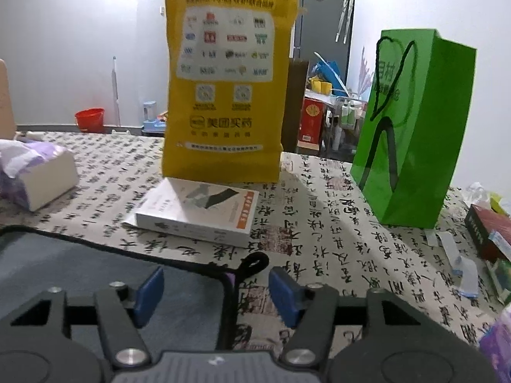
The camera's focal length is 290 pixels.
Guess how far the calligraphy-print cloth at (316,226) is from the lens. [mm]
approx. 342mm
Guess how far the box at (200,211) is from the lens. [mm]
approx. 323mm
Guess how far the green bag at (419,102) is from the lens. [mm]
approx. 261mm
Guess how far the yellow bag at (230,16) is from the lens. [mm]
approx. 277mm
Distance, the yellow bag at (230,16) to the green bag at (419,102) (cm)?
approx. 24.2cm
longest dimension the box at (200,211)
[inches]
approx. 5.1in
